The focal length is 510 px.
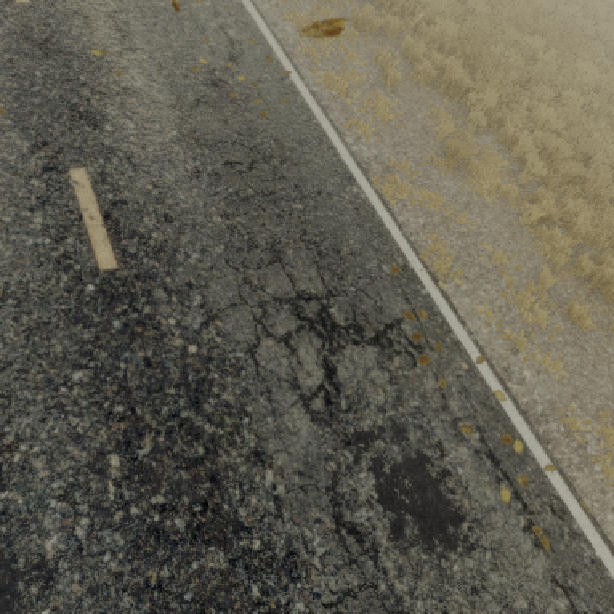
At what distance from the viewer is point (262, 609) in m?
3.93

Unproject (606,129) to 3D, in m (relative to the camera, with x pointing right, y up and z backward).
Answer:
(5.95, 3.51, -10.02)

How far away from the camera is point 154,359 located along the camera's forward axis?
4.94 m

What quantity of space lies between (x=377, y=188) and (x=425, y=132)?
2.02 m

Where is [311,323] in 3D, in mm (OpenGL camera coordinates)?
(62, -185, -5644)

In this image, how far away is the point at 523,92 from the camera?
10558 millimetres

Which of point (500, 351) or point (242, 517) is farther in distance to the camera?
point (500, 351)

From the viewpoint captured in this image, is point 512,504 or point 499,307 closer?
point 512,504

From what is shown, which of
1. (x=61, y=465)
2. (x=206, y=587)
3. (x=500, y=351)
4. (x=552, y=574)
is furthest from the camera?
(x=500, y=351)

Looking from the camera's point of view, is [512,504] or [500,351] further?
[500,351]

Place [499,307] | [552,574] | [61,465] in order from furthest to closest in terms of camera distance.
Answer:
[499,307], [552,574], [61,465]

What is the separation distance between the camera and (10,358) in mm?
4650

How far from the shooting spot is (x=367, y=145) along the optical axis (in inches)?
321

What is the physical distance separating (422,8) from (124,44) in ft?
21.6

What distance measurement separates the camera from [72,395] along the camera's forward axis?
180 inches

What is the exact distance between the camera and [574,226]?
26.3 feet

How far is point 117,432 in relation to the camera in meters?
4.47

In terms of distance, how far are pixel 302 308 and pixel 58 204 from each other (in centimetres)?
288

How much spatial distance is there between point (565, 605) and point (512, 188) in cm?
598

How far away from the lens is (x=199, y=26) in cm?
853

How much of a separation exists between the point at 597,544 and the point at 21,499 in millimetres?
5315

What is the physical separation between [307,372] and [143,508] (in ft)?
6.45

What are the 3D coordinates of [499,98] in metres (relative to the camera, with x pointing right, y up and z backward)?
(3.63, 3.90, -9.63)
